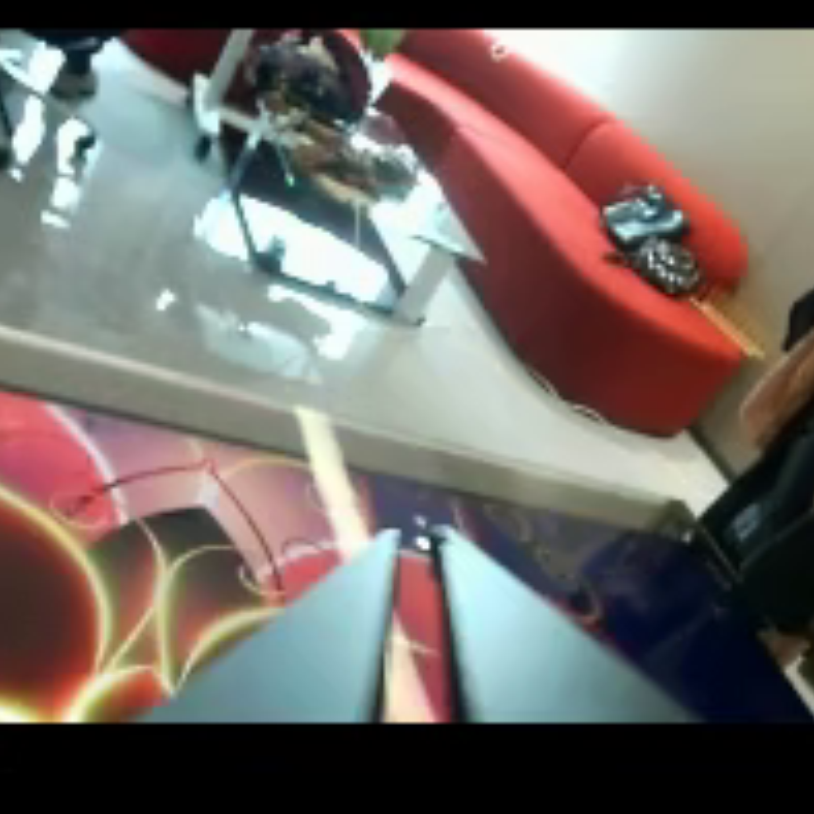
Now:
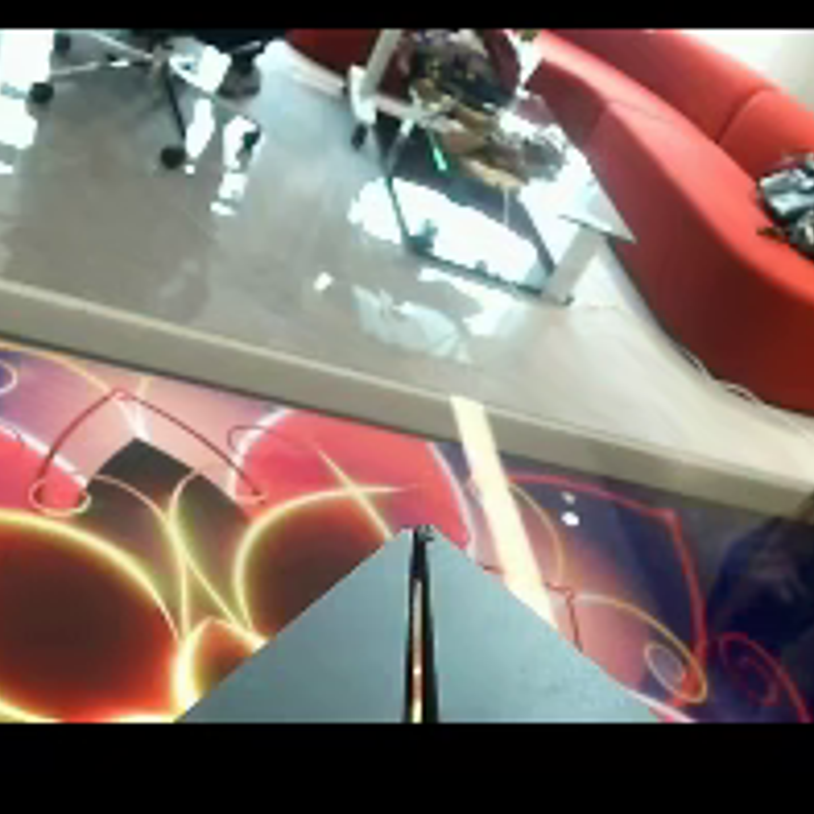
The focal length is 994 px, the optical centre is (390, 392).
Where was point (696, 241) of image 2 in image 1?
[544, 264]
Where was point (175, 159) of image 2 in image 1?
[0, 161]
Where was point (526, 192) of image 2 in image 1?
[377, 210]
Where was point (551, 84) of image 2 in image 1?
[402, 105]
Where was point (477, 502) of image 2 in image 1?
[323, 514]
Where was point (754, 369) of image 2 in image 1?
[600, 391]
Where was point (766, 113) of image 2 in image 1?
[609, 144]
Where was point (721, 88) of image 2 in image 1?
[566, 119]
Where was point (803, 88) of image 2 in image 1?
[642, 122]
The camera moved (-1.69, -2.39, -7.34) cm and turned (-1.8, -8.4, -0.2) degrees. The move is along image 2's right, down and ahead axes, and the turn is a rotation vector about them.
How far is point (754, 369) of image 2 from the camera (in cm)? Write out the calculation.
In image 1: (600, 391)
Lens distortion: small
Corrected for the turn = (600, 391) rotated by (1.8, 8.4, 0.2) degrees = (758, 360)
Disparity in y = 360 - 369 = -9 px, too small to triangulate
Depth: about 288.7 cm
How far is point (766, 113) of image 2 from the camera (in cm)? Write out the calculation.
In image 1: (609, 144)
Lens distortion: small
Corrected for the turn = (609, 144) rotated by (1.8, 8.4, 0.2) degrees = (772, 100)
Disparity in y = 100 - 113 = -13 px
Pixels from centre = 100 - 392 = -292 px
Depth = (focal length * move down - pixels from centre * move ahead) / disparity = (994 * (-2.39) - (-292) * (-7.34)) / (-13) = (-2375.66 - 2143.28) / (-13) = -4518.94 / (-13) = 347.6 cm
